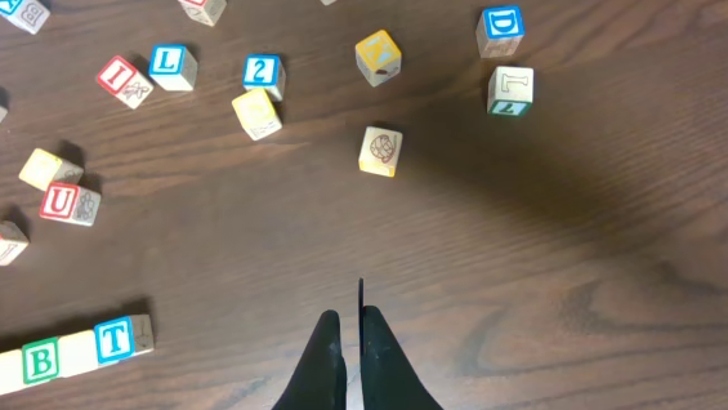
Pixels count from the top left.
At what distance from the camera does point (281, 338) appear?

about 34 centimetres

Is point (116, 344) out past 70 centimetres from the camera? Answer yes or no.

no

What depth does the camera see point (695, 289) at?

about 34 centimetres

What depth would a depth sensor at the camera report for point (644, 108)?

about 37 centimetres

need distance point (695, 289) to point (281, 338)

about 33 centimetres

